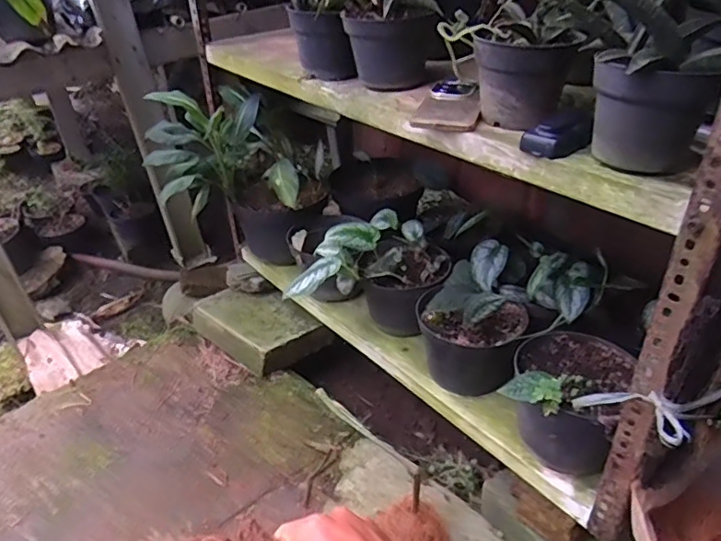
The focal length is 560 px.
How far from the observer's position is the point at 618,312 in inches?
39.25

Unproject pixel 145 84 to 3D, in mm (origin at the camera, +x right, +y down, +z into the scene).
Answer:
(-478, -415, 1264)

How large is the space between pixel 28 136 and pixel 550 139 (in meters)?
2.50

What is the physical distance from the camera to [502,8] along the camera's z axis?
0.66 meters

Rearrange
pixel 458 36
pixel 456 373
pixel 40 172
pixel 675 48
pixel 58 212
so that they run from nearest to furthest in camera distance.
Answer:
1. pixel 675 48
2. pixel 458 36
3. pixel 456 373
4. pixel 58 212
5. pixel 40 172

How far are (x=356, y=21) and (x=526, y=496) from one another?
71.0 centimetres

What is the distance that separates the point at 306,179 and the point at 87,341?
0.65 meters

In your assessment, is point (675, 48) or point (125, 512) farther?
point (125, 512)

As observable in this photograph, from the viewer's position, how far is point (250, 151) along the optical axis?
1205mm

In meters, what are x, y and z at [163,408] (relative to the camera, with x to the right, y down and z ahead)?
(-0.395, 0.279, 1.137)

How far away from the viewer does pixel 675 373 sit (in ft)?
1.70

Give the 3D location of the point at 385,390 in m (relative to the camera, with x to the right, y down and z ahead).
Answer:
(0.055, 0.266, 1.239)

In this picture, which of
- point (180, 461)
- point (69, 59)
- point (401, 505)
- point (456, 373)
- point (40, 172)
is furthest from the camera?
point (40, 172)

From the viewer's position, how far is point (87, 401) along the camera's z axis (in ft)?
3.84

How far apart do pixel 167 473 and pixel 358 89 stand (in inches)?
29.16

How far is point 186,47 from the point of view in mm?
1304

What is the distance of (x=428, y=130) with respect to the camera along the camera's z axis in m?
0.68

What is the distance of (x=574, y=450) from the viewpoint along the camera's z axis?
2.439 ft

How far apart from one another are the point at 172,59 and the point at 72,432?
0.85 metres

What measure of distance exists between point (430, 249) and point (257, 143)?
0.44 meters

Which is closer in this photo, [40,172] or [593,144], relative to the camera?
[593,144]

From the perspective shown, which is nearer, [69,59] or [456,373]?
[456,373]

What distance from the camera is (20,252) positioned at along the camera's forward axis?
1784 millimetres
